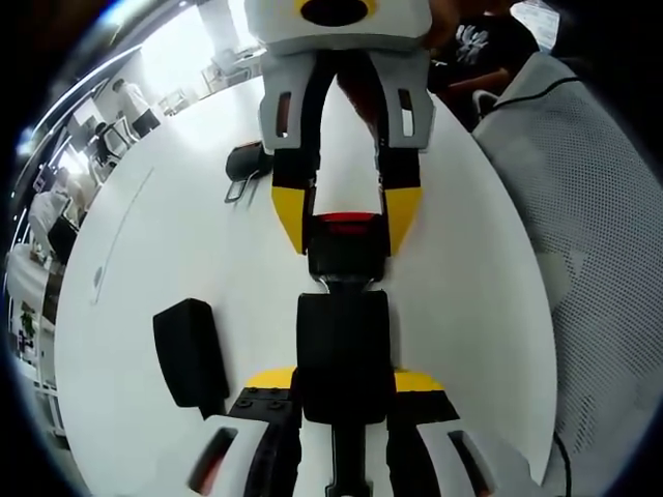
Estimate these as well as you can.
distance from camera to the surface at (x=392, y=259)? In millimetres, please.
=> Roughly 144 mm.
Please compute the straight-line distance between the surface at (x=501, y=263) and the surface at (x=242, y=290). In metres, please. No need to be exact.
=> I get 0.19 m.
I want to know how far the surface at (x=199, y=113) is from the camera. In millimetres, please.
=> Somewhere near 347 mm.
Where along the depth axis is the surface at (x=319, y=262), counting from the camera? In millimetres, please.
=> About 133 mm from the camera.
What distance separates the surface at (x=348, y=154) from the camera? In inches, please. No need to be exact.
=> Roughly 8 in from the viewpoint.
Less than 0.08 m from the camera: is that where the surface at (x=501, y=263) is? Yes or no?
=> no
